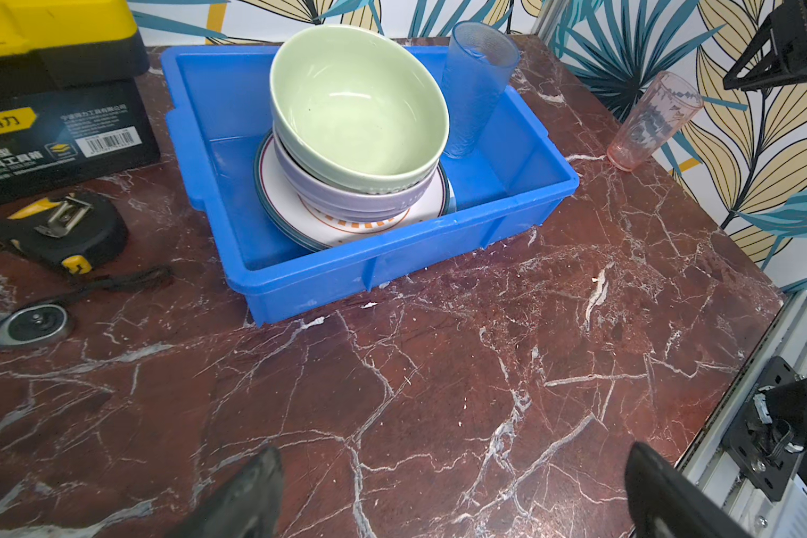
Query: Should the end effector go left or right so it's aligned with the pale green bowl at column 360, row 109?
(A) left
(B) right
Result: A
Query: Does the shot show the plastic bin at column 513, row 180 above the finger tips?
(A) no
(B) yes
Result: B
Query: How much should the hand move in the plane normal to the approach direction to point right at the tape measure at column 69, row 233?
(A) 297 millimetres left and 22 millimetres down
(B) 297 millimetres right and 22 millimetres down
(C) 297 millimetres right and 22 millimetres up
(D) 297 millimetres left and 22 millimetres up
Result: A
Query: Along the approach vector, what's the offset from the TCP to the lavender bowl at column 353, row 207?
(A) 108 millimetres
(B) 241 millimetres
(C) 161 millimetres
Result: B
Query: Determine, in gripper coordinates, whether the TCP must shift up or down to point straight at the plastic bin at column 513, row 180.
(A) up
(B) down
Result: B
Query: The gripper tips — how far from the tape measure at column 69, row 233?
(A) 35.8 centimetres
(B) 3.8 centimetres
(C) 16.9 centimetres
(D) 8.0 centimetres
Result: A
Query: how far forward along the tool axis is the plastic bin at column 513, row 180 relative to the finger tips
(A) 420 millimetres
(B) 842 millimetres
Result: A
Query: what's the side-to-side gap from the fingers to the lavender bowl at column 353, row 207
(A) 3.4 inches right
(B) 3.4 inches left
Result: B
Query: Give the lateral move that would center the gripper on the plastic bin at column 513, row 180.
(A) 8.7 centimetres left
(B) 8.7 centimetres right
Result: B
